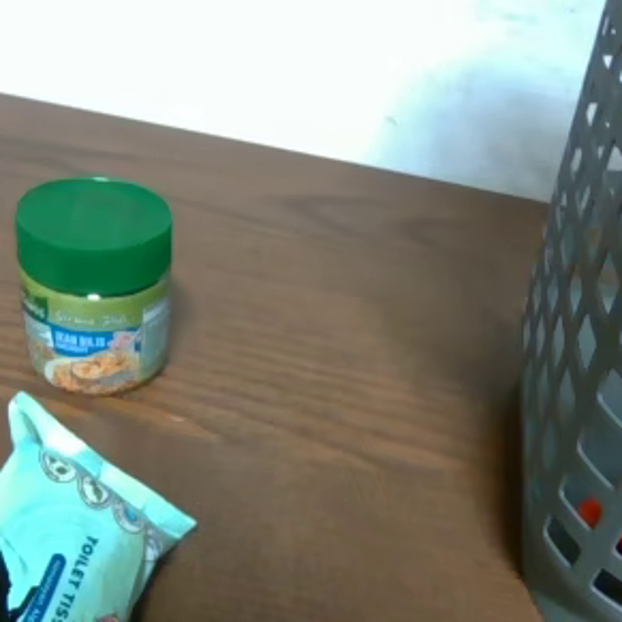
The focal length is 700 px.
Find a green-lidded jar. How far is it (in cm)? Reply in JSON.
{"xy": [92, 221], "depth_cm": 29.7}
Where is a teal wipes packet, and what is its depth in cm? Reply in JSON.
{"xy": [82, 529], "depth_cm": 22.4}
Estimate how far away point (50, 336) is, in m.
0.307
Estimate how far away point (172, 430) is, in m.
0.325
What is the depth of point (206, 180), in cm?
53.1
